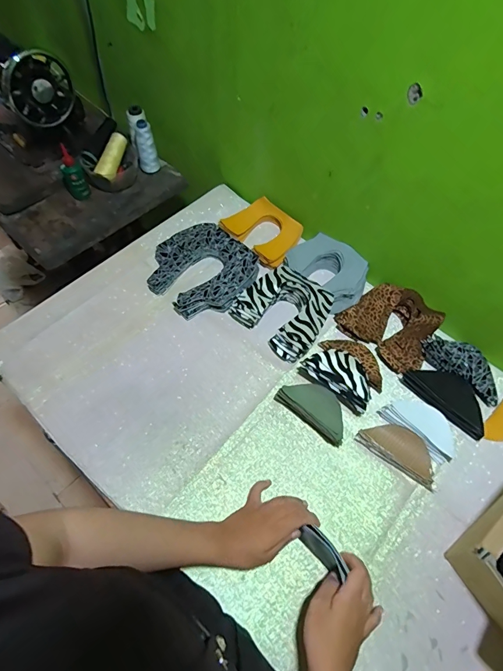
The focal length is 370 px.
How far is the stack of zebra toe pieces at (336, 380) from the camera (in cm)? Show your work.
Opposite edges: (301, 361), (366, 409)
Actual size ≈ 13.4 cm
Size in pixels = sqrt((366 - 301)^2 + (409 - 361)^2) = 81 px
Depth = focal length * actual size / size in pixels = 370 * 13.4 / 81 = 61.2 cm
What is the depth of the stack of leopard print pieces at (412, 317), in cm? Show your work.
Opposite edges: (345, 309), (420, 368)
Actual size ≈ 17.3 cm
Size in pixels = sqrt((420 - 345)^2 + (368 - 309)^2) = 95 px
Depth = focal length * actual size / size in pixels = 370 * 17.3 / 95 = 67.4 cm
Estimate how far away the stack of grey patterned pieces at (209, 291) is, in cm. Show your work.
Opposite edges: (160, 243), (232, 304)
Actual size ≈ 18.7 cm
Size in pixels = sqrt((232 - 160)^2 + (304 - 243)^2) = 94 px
Depth = focal length * actual size / size in pixels = 370 * 18.7 / 94 = 73.6 cm
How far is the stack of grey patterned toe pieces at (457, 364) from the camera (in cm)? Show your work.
Opposite edges: (422, 343), (497, 395)
Actual size ≈ 16.0 cm
Size in pixels = sqrt((497 - 422)^2 + (395 - 343)^2) = 91 px
Depth = focal length * actual size / size in pixels = 370 * 16.0 / 91 = 65.1 cm
